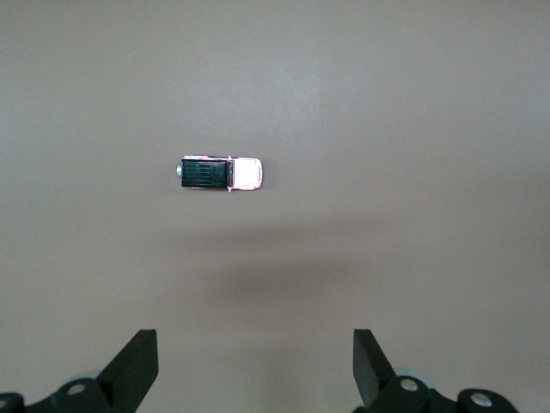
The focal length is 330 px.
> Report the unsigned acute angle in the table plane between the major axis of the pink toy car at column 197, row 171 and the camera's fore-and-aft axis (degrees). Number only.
89
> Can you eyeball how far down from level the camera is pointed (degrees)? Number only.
81
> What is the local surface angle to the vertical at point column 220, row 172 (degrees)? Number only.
82
